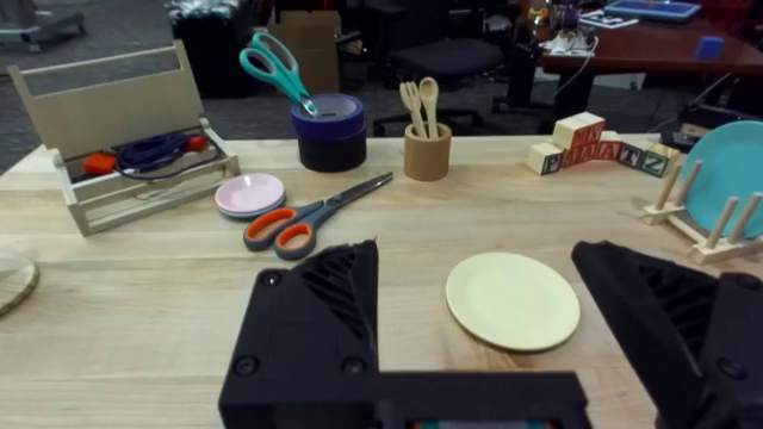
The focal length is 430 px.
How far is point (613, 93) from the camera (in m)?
3.075
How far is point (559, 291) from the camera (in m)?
0.394
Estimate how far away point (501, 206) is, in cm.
51.2
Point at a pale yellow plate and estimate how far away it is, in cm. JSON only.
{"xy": [513, 302], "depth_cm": 38.6}
